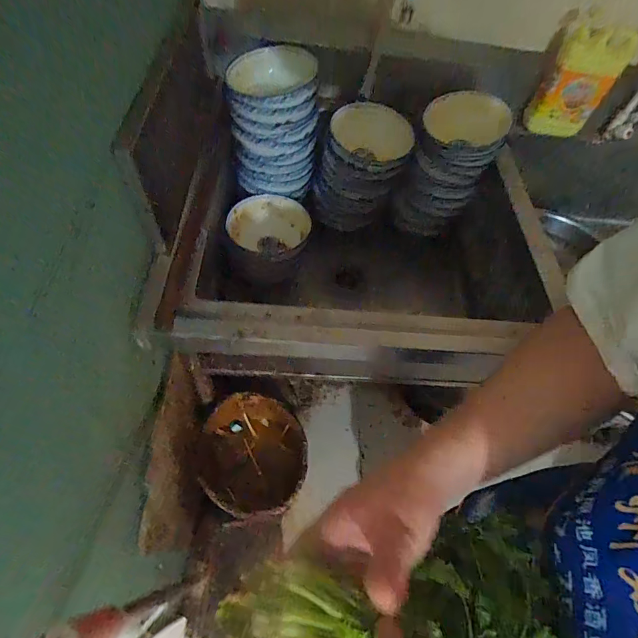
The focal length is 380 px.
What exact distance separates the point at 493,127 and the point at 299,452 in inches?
43.46

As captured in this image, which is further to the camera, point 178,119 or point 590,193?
point 590,193

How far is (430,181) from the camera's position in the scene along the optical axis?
0.926 m

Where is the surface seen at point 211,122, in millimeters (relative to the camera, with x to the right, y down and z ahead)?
(-228, -416, 807)

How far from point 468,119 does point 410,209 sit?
297 millimetres

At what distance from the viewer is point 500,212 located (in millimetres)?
1044

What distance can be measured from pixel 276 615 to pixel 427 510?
122mm

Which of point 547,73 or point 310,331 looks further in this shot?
point 547,73

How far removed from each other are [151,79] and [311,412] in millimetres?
1031

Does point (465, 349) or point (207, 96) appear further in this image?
point (207, 96)

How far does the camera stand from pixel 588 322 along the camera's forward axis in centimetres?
34.2

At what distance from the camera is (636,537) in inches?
9.37

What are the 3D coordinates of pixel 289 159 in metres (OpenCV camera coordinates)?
(-0.067, -0.368, 0.882)

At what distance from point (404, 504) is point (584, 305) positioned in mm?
238

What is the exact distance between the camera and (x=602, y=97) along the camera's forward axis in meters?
0.953

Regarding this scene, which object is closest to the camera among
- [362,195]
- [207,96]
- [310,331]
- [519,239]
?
[310,331]

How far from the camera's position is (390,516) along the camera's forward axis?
26.8cm

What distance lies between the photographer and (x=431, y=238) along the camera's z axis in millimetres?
1099

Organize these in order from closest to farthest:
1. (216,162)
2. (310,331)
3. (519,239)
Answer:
(310,331)
(216,162)
(519,239)

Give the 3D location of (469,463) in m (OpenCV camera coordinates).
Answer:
(0.121, 0.116, 0.307)

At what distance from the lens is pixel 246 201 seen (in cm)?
94.3

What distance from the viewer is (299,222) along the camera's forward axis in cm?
97.7

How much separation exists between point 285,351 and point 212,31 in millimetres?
834
